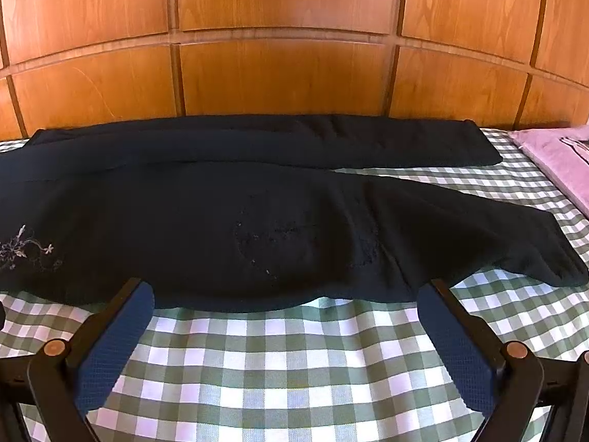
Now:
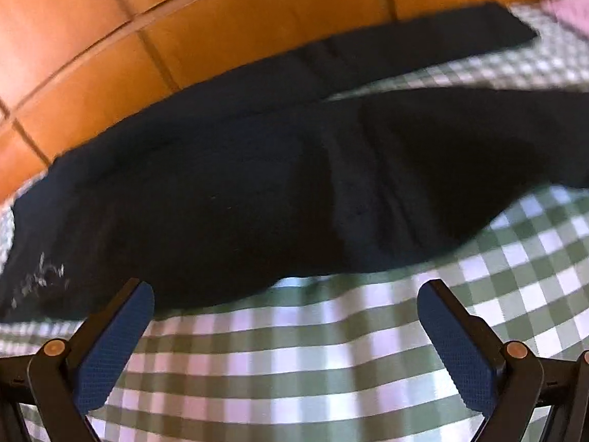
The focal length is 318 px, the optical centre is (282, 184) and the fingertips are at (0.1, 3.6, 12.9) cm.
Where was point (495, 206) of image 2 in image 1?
[460, 272]
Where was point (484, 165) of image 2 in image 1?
[454, 245]
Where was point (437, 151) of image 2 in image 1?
[422, 229]
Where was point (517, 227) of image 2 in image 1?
[471, 290]
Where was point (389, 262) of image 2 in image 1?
[388, 298]
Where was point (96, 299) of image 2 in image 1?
[91, 286]
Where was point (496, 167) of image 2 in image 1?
[462, 248]
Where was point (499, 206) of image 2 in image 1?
[463, 273]
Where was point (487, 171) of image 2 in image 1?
[456, 249]
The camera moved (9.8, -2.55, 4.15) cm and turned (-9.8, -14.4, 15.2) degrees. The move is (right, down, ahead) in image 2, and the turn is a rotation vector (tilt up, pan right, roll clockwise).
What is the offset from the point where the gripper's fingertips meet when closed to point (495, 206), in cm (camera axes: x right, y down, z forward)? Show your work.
In image 1: (460, 272)
Lens distortion: too large to triangulate
Depth ≈ 16.0 cm
Right of the camera ≈ 12.9 cm
Down from the camera ≈ 1.3 cm
Offset = (right, down, depth) - fingertips = (12.9, 1.3, 16.0) - (0.1, 3.6, 12.9) = (12.8, -2.3, 3.1) cm
Between the fingers? no
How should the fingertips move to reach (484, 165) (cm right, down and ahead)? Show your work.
In image 1: (454, 245)
Lens distortion: too large to triangulate
Depth ≈ 18.0 cm
Right of the camera ≈ 13.4 cm
Down from the camera ≈ -1.3 cm
Offset = (right, down, depth) - fingertips = (13.4, -1.3, 18.0) - (0.1, 3.6, 12.9) = (13.3, -4.9, 5.1) cm
Between the fingers? no
